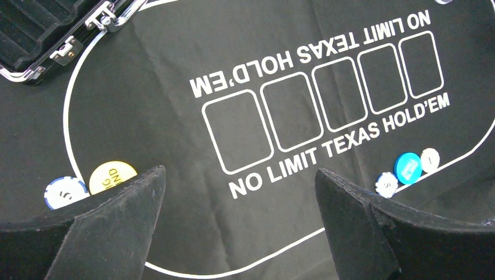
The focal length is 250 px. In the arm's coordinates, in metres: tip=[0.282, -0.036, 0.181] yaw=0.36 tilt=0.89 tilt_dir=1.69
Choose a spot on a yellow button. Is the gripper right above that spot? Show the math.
Yellow button: pixel (114, 172)
Where the gripper would land: (202, 154)
Error right in the image ≈ -0.098 m
Error up in the image ≈ -0.017 m
Image right, in the arm's axes = (cos(yaw), sin(yaw)) = (cos(0.36), sin(0.36)) = (0.936, 0.352)
Image up, in the arm's axes = (-sin(yaw), cos(yaw)) = (-0.352, 0.936)
Move = error right × image right + error up × image up = -0.098 × (0.936, 0.352) + (-0.017) × (-0.352, 0.936) = (-0.086, -0.050) m
Goal = tip + move = (0.282, -0.036) + (-0.086, -0.050) = (0.196, -0.086) m
Distance to move = √((-0.086)² + (-0.050)²) = 0.099 m
Lined up (within 0.02 m)? 0.099 ≥ 0.02, so no
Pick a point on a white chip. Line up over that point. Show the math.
White chip: pixel (387, 182)
Where the gripper would land: (202, 154)
Error right in the image ≈ 0.277 m
Error up in the image ≈ -0.048 m
Image right, in the arm's axes = (cos(yaw), sin(yaw)) = (cos(0.36), sin(0.36)) = (0.936, 0.352)
Image up, in the arm's axes = (-sin(yaw), cos(yaw)) = (-0.352, 0.936)
Move = error right × image right + error up × image up = 0.277 × (0.936, 0.352) + (-0.048) × (-0.352, 0.936) = (0.276, 0.053) m
Goal = tip + move = (0.282, -0.036) + (0.276, 0.053) = (0.558, 0.017) m
Distance to move = √(0.276² + 0.053²) = 0.281 m
Already lined up (within 0.02 m)? 0.281 ≥ 0.02, so no
